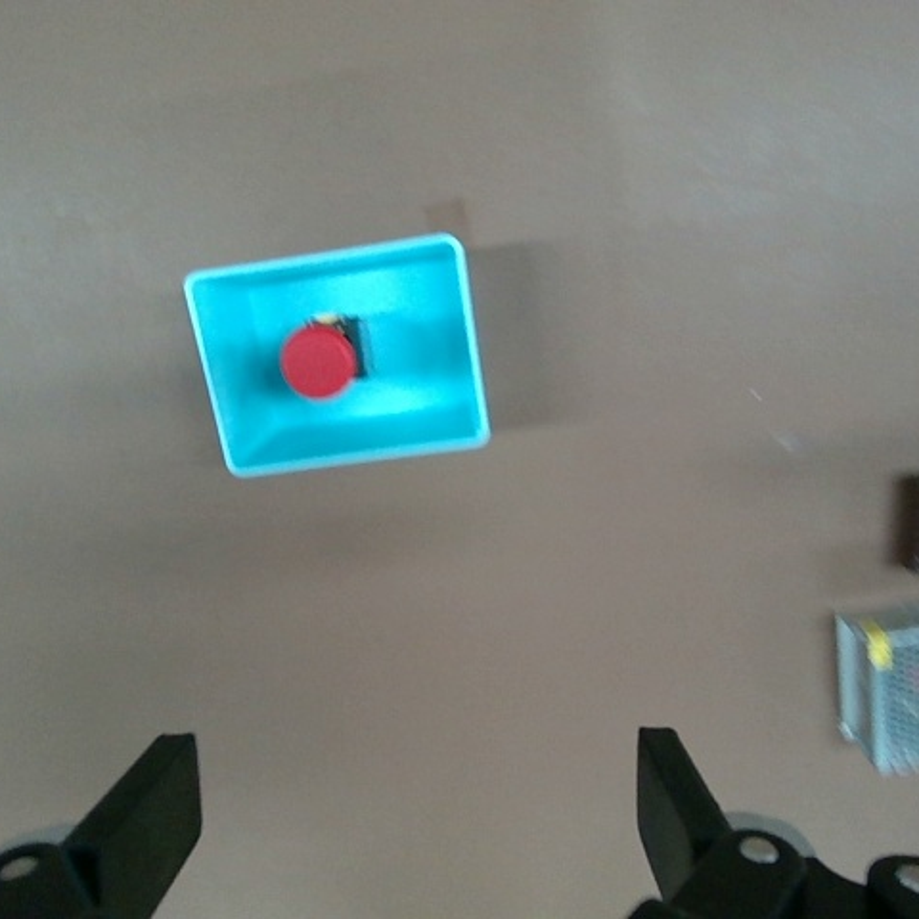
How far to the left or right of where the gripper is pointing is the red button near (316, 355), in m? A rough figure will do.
left by 0.07 metres
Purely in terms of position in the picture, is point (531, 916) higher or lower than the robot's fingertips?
lower
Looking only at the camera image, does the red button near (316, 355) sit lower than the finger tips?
no
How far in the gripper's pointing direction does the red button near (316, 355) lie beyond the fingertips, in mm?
221 millimetres
